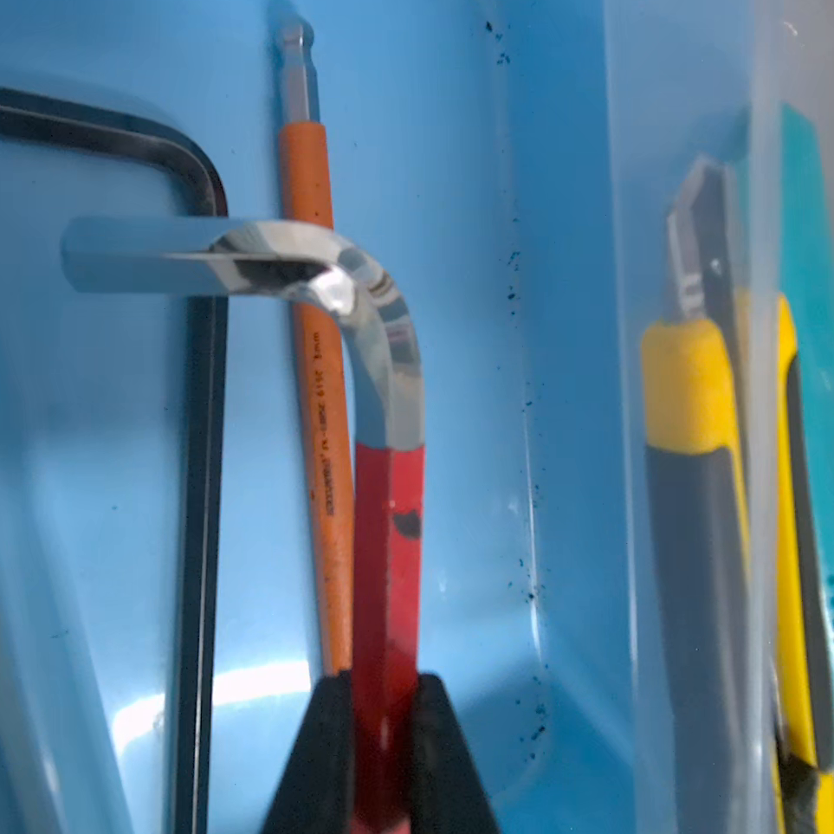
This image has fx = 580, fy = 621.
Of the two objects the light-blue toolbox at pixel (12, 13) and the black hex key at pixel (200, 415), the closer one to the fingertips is the black hex key.
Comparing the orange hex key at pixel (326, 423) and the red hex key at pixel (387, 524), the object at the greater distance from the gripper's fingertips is the orange hex key.
